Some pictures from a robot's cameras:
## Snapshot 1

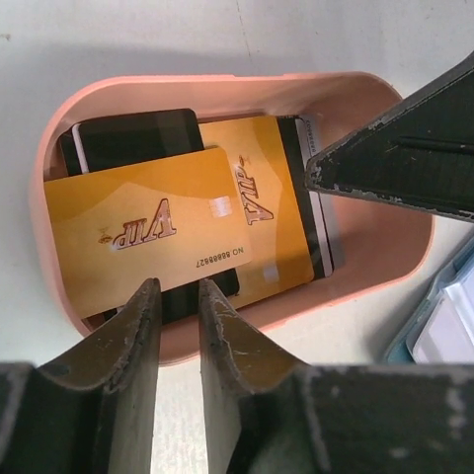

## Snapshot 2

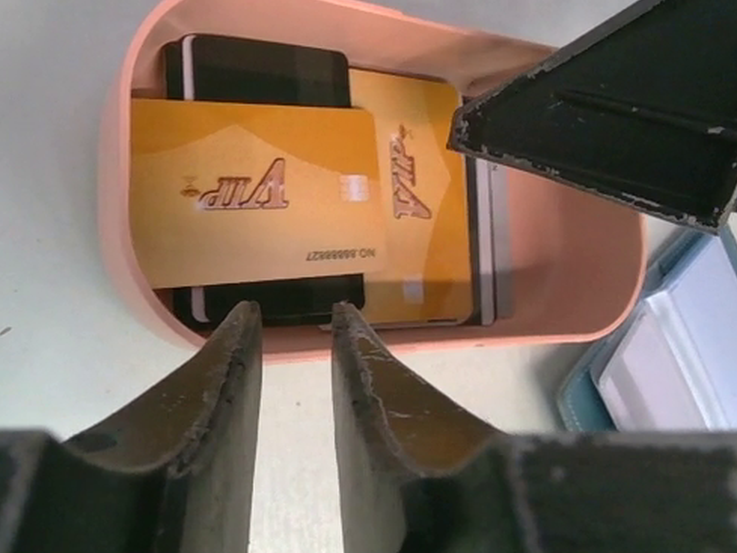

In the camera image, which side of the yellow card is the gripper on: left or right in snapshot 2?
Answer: right
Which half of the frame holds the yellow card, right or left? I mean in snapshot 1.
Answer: left
